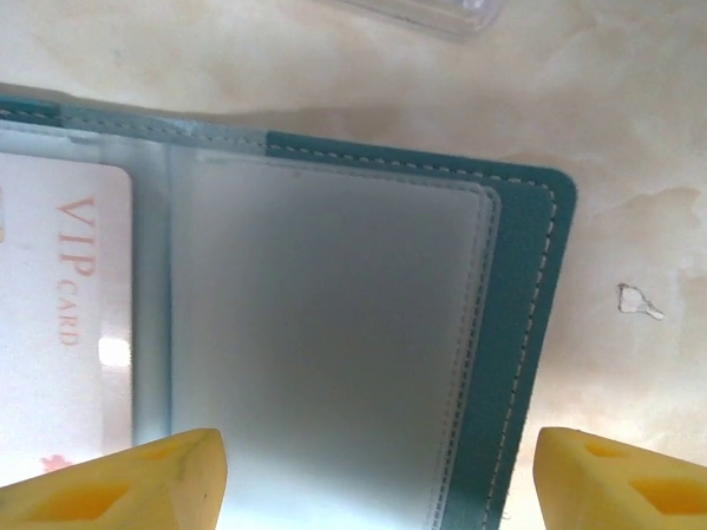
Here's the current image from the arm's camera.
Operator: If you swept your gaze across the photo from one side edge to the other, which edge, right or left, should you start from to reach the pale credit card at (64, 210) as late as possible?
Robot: right
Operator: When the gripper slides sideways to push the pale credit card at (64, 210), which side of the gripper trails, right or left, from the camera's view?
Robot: right
